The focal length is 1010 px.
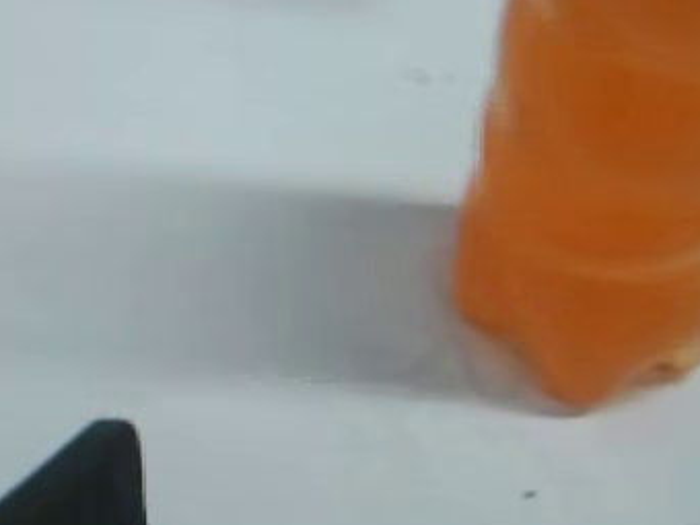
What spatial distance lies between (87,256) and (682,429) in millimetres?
137

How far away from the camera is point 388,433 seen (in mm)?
207

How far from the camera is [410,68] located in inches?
11.20

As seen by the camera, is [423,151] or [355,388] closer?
[355,388]

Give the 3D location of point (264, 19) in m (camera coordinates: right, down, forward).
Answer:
(-0.025, -0.072, 0.298)

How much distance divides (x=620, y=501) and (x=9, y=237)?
0.483 ft

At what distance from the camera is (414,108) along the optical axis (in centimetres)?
27.3

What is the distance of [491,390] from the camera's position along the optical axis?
0.706 ft

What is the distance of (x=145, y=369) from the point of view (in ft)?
0.713

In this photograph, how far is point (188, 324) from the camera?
0.738ft

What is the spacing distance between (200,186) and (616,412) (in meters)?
0.113

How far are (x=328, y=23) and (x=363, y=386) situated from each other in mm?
127

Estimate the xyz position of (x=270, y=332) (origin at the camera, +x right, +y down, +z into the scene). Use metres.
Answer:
(-0.017, 0.015, 0.224)

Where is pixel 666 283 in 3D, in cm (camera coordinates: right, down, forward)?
(6.0, 0.4, 19.1)

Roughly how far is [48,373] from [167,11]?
12.8 centimetres

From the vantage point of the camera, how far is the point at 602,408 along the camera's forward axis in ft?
0.702

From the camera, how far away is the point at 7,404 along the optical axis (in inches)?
8.33

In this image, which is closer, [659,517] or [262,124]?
[659,517]

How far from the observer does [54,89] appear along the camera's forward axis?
27.6cm
